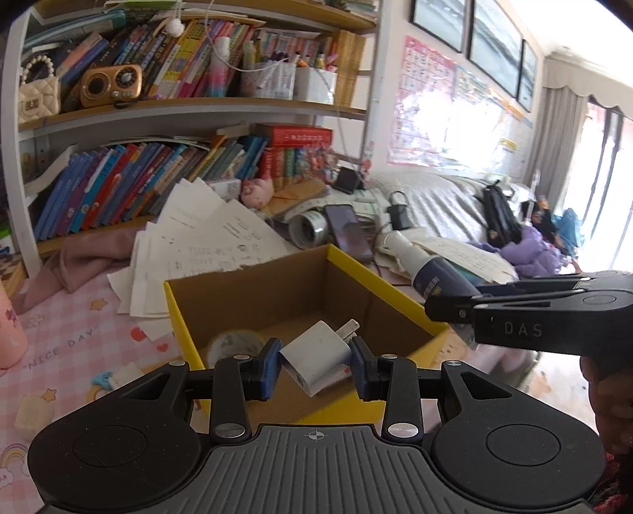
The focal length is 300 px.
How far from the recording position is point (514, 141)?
218.0cm

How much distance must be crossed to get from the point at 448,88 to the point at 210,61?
1412mm

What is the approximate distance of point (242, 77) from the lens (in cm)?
59.8

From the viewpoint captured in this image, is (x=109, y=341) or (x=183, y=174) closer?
(x=109, y=341)

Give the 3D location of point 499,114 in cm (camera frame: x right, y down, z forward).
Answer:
(145.5, -127.1, 179.2)

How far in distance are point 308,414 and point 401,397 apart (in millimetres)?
271

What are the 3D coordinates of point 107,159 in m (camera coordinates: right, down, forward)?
(-0.486, -0.260, 0.515)

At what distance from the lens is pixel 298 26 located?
61.7 centimetres

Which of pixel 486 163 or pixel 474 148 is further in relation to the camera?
pixel 486 163

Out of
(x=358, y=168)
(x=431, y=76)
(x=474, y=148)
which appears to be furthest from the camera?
(x=474, y=148)

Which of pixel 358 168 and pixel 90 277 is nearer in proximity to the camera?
pixel 90 277

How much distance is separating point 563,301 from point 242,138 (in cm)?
82.9

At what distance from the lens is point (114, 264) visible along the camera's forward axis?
0.506m

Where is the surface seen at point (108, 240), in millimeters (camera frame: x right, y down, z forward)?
(-427, -65, 490)

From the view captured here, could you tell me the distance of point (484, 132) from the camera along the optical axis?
1.764 metres

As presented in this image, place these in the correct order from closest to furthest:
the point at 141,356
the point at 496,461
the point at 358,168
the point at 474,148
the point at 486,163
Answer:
1. the point at 496,461
2. the point at 141,356
3. the point at 358,168
4. the point at 474,148
5. the point at 486,163

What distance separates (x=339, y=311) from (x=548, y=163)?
3.584m

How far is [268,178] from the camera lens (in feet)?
2.458

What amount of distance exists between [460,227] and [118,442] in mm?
1574

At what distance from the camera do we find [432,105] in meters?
1.339

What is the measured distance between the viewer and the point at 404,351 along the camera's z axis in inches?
13.56

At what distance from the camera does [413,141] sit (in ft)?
4.551

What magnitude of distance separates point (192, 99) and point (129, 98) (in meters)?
0.144
